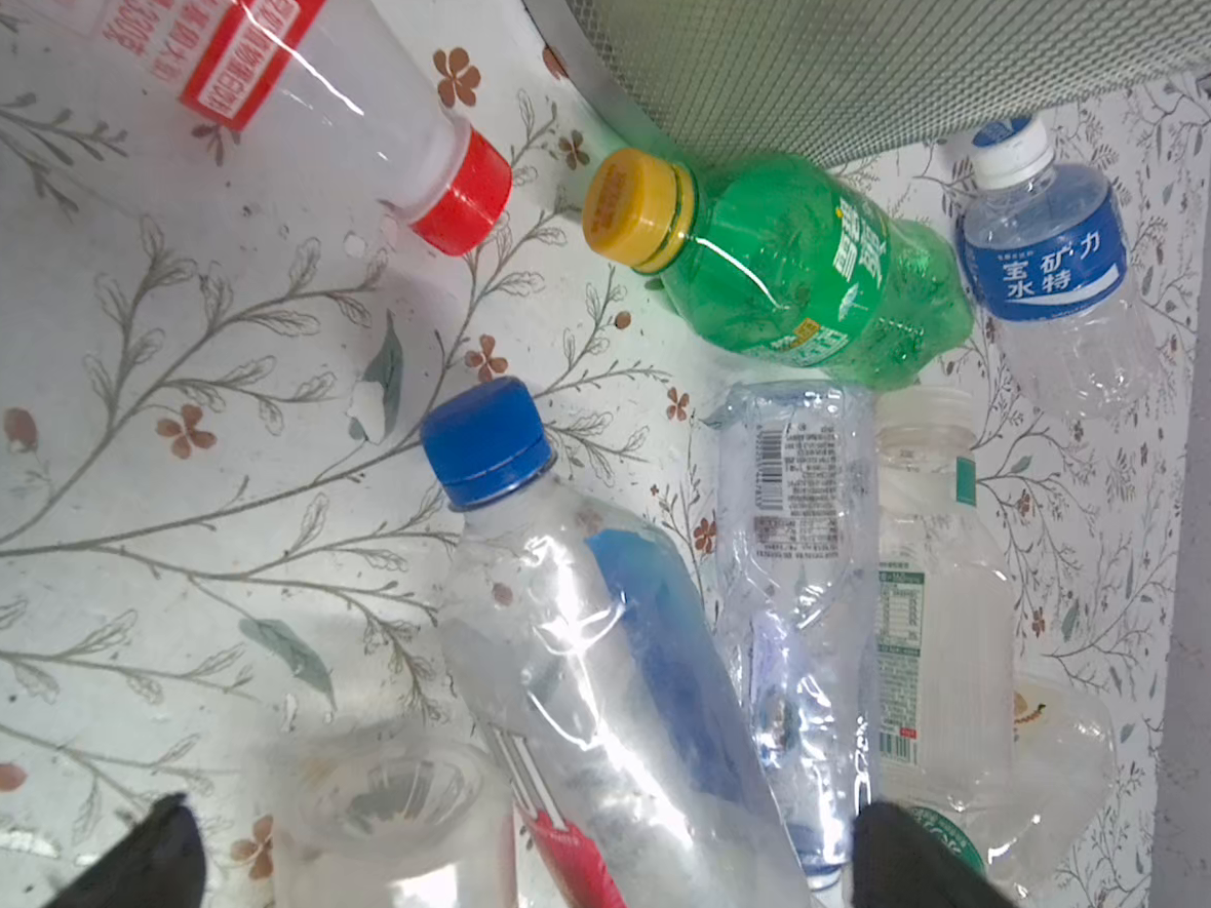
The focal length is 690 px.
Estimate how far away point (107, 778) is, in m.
0.160
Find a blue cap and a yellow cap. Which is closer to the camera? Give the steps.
Blue cap: at (486, 448), depth ≈ 16.4 cm
Yellow cap: at (637, 213), depth ≈ 19.3 cm
Comparison: 16.4 < 19.3
Answer: blue cap
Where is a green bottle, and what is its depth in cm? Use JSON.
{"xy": [794, 273], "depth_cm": 21.2}
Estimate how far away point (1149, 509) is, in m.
0.516
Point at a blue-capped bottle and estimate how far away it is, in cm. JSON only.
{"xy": [1041, 243], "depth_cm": 33.0}
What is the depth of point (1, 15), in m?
0.146
